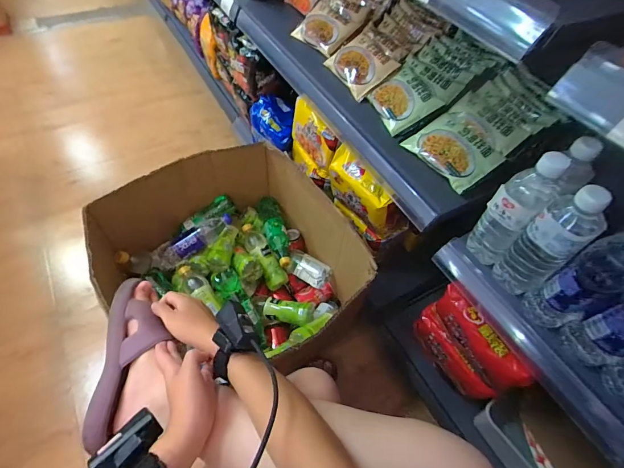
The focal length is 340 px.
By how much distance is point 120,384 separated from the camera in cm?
44.7

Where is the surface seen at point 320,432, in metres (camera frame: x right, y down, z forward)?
(0.009, 0.196, 0.334)

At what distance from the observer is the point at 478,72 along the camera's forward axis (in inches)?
30.47

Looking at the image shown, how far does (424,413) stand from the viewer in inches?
34.73

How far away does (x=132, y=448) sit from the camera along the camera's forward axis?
350 mm

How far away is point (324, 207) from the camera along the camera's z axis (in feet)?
2.840

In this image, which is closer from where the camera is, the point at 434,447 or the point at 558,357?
the point at 434,447

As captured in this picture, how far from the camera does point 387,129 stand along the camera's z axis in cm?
75.9

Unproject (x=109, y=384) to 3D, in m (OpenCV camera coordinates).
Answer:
(-0.260, 0.193, 0.436)

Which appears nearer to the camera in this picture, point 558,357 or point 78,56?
point 558,357

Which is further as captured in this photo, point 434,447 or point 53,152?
point 53,152

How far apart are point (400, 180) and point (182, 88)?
4.669 feet

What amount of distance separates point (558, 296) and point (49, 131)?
6.149 feet

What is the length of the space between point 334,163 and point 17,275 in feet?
3.382

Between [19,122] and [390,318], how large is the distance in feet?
5.716

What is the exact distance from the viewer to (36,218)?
45.45 inches

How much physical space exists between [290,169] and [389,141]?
0.914 feet

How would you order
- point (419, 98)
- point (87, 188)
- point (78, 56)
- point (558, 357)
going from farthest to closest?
point (78, 56)
point (87, 188)
point (419, 98)
point (558, 357)

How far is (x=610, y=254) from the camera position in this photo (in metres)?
0.410

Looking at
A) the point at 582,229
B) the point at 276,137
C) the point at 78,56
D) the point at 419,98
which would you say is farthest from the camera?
the point at 78,56

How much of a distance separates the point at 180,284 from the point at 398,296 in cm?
59.5

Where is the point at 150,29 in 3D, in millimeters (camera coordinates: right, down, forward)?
(-938, -1181, 1965)

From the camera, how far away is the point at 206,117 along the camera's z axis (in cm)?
158.7
